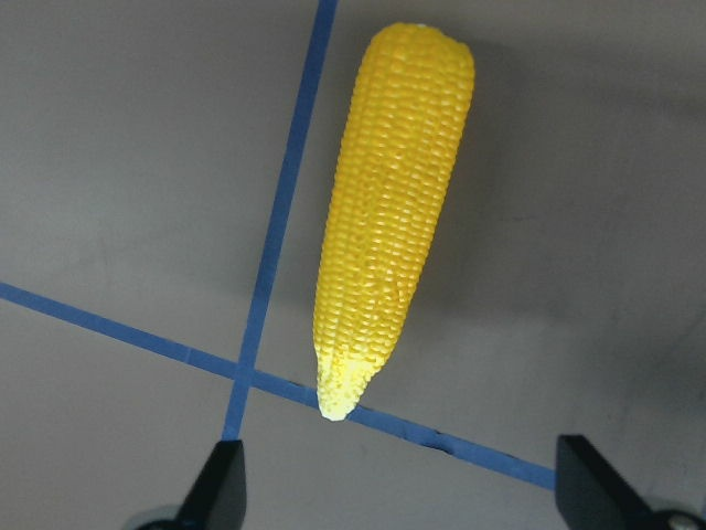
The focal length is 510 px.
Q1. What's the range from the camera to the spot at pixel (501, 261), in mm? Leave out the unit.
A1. 248

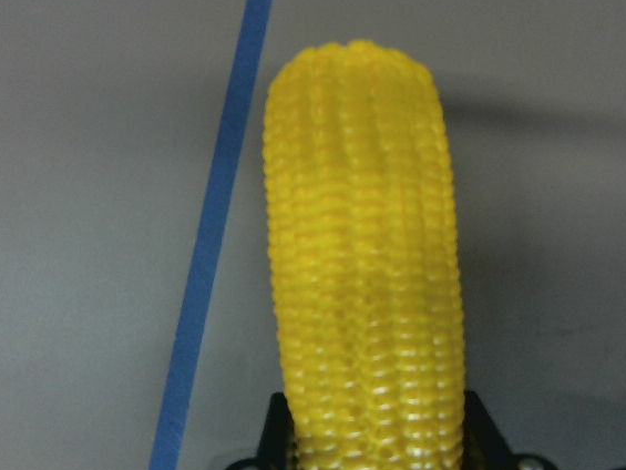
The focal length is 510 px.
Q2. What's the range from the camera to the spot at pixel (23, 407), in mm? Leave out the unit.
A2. 192

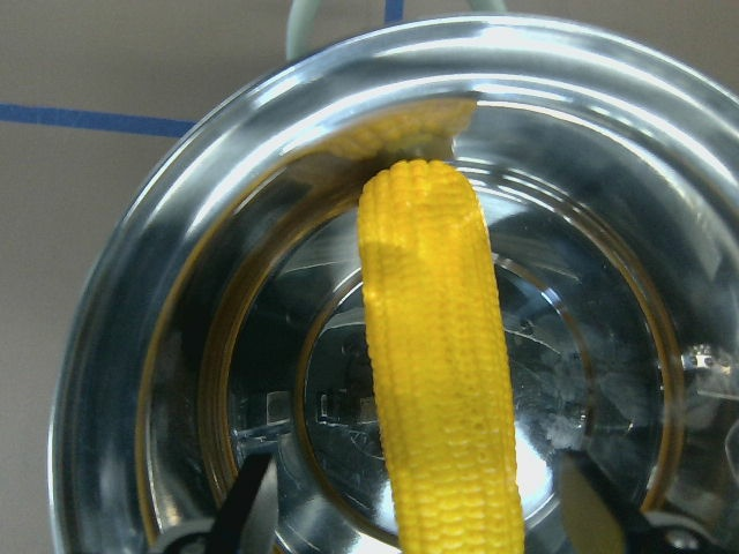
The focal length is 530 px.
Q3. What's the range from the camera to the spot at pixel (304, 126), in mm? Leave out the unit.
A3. 158

